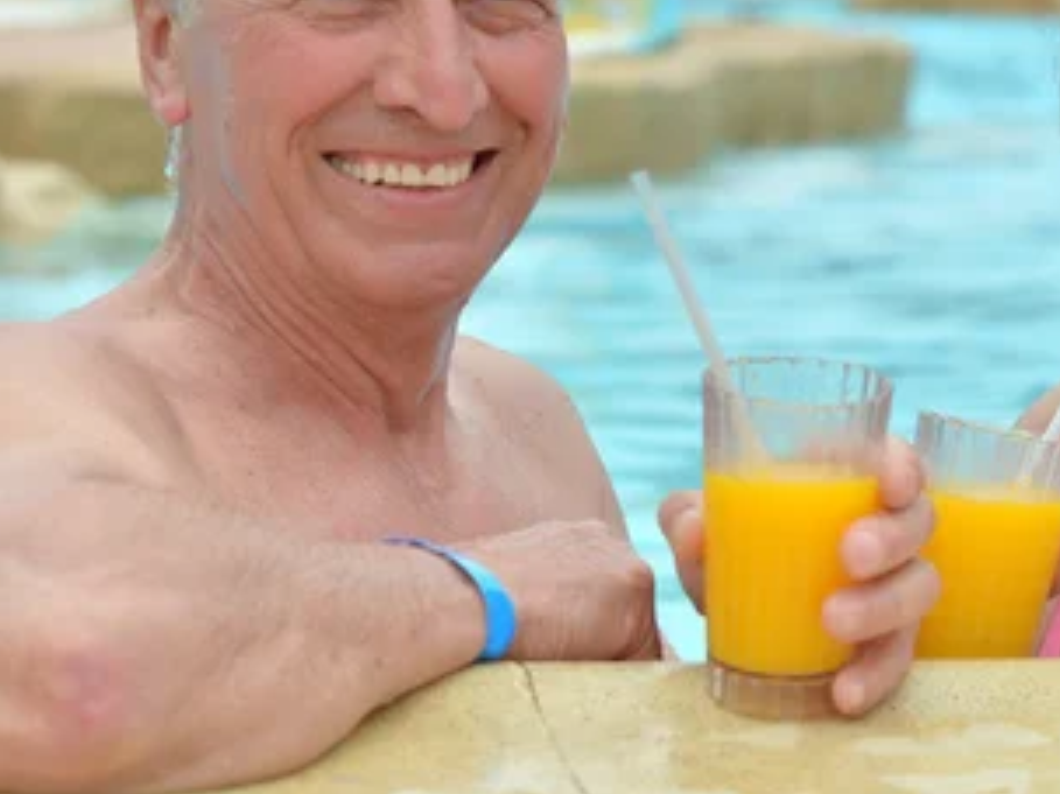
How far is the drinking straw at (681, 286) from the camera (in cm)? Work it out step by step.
Endpoints: (635, 171), (726, 383)
Actual span ≈ 16.2 cm
Span in the image = sqrt((726 - 635)^2 + (383 - 171)^2) = 231 px
Focal length ≈ 2870 px
Depth = focal length * actual span / span in the image = 2870 * 16.2 / 231 = 201.3 cm
